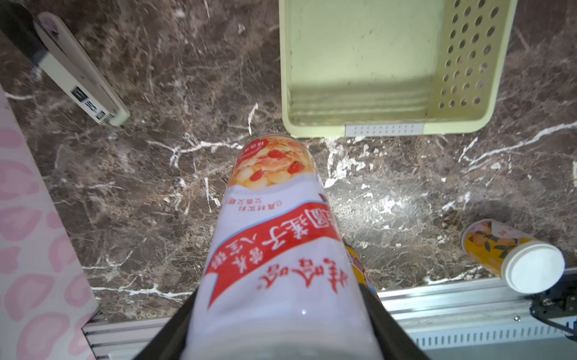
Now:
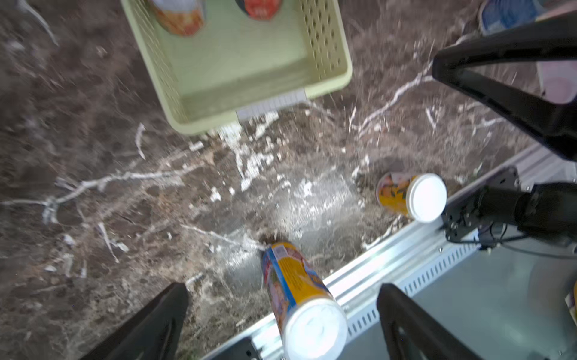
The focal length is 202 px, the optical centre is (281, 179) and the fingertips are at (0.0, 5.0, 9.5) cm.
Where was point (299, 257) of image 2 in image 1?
[358, 265]
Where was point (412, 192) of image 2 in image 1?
[516, 257]
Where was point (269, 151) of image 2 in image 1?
[362, 158]
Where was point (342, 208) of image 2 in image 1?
[417, 237]
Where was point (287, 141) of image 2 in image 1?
[384, 154]
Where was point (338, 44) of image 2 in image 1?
[486, 82]
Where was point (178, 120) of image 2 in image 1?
[290, 118]
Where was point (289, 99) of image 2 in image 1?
[404, 130]
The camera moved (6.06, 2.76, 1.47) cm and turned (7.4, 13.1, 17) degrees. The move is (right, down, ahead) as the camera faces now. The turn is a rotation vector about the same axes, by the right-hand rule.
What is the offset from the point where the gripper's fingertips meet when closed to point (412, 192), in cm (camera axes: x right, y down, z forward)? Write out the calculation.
Same point in image 1: (516, 257)
Lens distortion: small
Without the rotation = (516, 257) rotated by (-7.4, -13.1, -17) degrees = (447, 213)
Disparity in x = 447 − 412 = 35 px
Pixels from centre = 447 − 281 = 166 px
Depth = (focal length × move right − pixels from centre × move ahead) / disparity = (202 × 6.06 − 166 × 1.47) / 35 = (1224.12 − 244.02) / 35 = 980.1 / 35 = 28.0 cm
Right of the camera = (x − centre x) × depth / focal length = (412 − 281) × 28.0 / 202 = 18.2 cm
Down from the camera = (y − centre y) × depth / focal length = (192 − 179) × 28.0 / 202 = 1.8 cm
Offset = (right, down, depth) − fingertips = (18.2, 1.8, 28.0) − (0.0, 5.0, 9.5) = (18.2, -3.2, 18.5) cm
Between the fingers? no
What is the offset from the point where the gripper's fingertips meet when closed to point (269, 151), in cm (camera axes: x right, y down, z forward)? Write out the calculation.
Same point in image 1: (362, 158)
Lens distortion: small
Without the rotation = (362, 158) rotated by (-7.4, -13.1, -17) degrees = (307, 170)
Disparity in x = 307 − 269 = 38 px
Pixels from centre = 307 − 281 = 26 px
Depth = (focal length × move right − pixels from centre × move ahead) / disparity = (202 × 6.06 − 26 × 1.47) / 38 = (1224.12 − 38.22) / 38 = 1185.9 / 38 = 31.2 cm
Right of the camera ≈ -2.0 cm
Down from the camera ≈ -4.1 cm
Offset = (right, down, depth) − fingertips = (-2.0, -4.1, 31.2) − (0.0, 5.0, 9.5) = (-2.0, -9.1, 21.7) cm
Between the fingers? no
